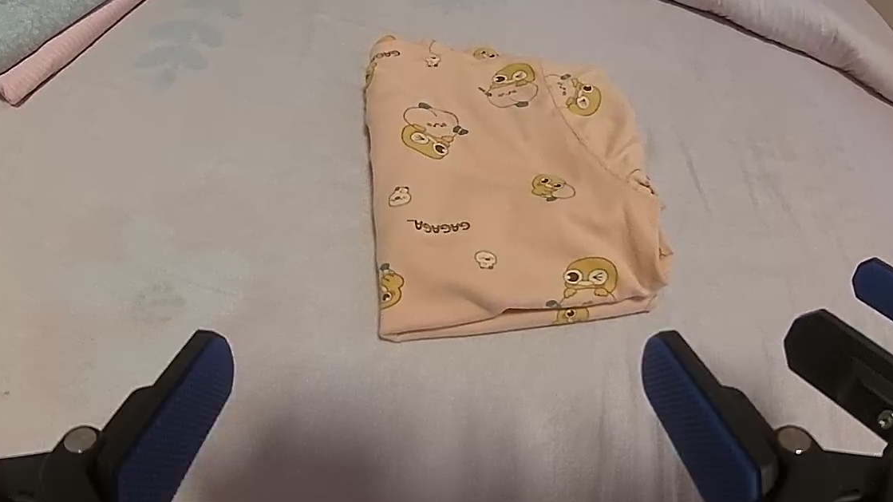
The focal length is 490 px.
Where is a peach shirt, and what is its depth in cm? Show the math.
Location: (507, 194)
Edge pixels: (371, 189), (646, 172)
Size in the image = √((646 − 371)² + (189 − 172)²) = 276 px
True size ≈ 17.2 cm
Distance from the camera = focal length × true size / size in the image = 490 × 17.2 / 276 = 30.5 cm
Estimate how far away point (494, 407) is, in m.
0.23
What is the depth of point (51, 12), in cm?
32.8
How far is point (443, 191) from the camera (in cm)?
29.1
